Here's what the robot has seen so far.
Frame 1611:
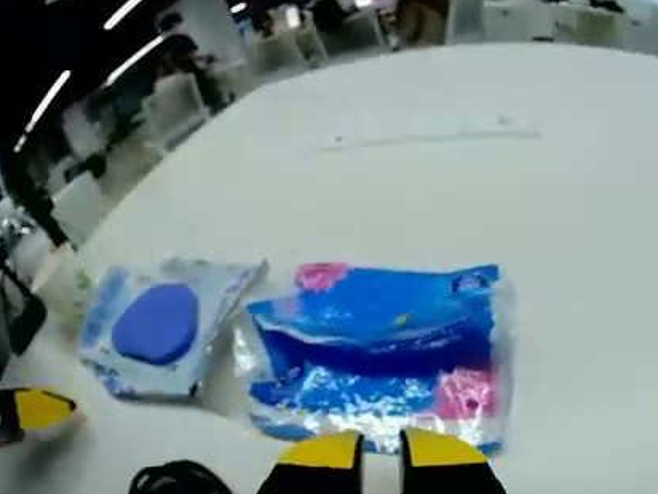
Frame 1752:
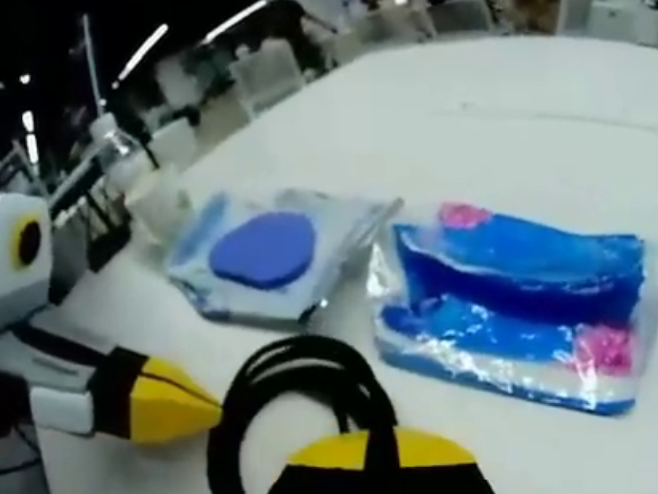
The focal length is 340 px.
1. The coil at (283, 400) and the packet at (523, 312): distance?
about 12.3cm
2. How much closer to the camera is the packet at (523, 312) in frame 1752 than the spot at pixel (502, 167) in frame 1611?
12.8cm
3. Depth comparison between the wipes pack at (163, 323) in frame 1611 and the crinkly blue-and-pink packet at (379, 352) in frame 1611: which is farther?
the wipes pack
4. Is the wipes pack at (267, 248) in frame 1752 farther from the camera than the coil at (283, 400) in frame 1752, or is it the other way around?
the wipes pack
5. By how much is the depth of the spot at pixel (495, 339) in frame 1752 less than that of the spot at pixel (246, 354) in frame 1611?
3.9cm
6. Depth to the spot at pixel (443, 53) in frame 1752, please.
about 67.5cm
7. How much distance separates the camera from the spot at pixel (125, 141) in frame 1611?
about 359.8cm
